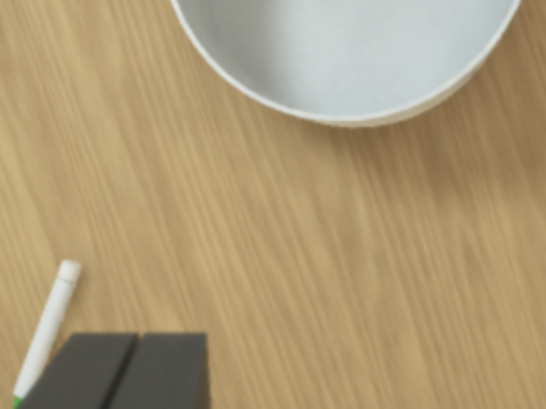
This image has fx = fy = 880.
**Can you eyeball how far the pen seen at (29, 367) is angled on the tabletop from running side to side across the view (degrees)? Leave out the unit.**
67

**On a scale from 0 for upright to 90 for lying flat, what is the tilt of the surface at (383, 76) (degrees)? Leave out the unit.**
90

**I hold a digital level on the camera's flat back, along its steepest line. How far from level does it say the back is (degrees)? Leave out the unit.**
10

